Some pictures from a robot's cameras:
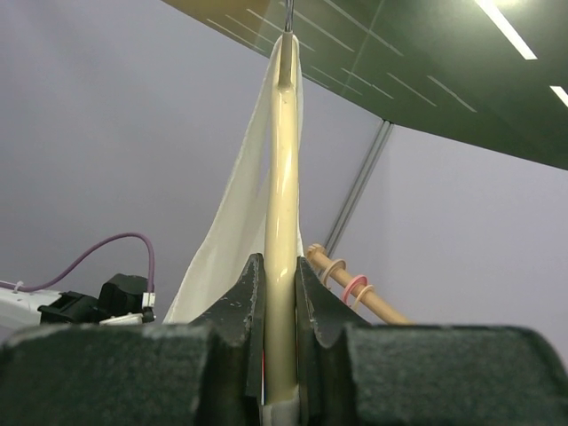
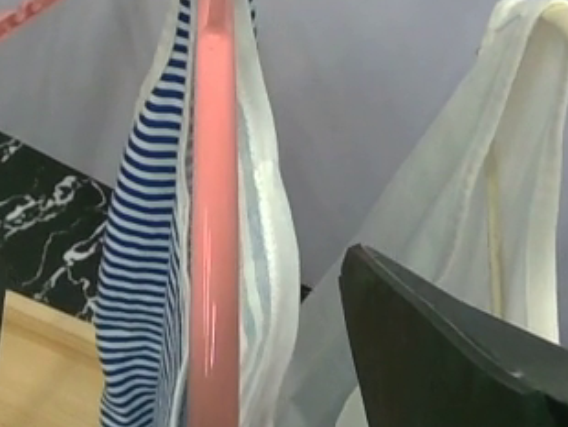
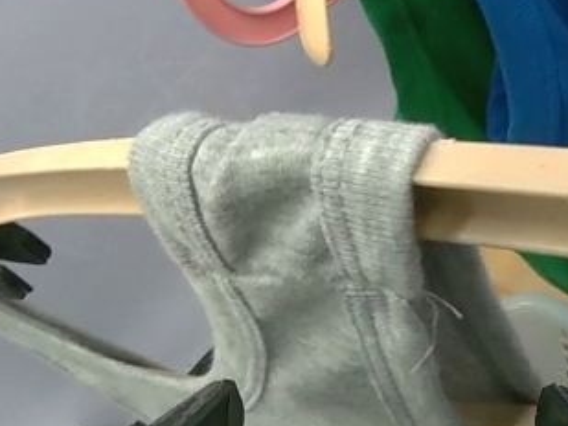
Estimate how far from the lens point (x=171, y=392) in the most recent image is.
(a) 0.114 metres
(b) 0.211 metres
b
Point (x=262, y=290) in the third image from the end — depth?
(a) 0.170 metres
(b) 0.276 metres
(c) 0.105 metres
c
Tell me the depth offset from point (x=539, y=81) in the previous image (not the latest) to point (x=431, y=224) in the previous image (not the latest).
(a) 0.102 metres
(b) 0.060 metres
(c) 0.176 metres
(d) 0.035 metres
b
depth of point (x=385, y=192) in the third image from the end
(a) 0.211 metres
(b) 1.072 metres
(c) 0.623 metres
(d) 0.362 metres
b
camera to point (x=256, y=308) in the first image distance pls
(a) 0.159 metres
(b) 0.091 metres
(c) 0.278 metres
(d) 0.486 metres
b
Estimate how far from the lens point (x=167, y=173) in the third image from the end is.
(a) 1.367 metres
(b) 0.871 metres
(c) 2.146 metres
b
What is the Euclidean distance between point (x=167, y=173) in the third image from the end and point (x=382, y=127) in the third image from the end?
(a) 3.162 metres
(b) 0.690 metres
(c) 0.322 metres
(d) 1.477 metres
b
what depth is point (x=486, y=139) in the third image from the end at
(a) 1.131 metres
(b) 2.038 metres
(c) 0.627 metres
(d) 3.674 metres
d
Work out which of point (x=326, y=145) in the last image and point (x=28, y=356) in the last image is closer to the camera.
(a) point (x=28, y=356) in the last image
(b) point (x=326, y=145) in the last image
b
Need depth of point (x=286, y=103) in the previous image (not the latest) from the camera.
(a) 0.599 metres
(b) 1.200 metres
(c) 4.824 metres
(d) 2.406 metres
a
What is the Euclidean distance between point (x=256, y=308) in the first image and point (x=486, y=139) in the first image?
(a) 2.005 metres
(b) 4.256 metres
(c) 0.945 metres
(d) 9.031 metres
b
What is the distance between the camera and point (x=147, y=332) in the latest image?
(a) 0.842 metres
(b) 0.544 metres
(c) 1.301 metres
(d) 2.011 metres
a
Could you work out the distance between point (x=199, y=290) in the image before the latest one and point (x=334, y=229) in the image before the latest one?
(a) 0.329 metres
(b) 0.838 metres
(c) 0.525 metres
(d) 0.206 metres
c
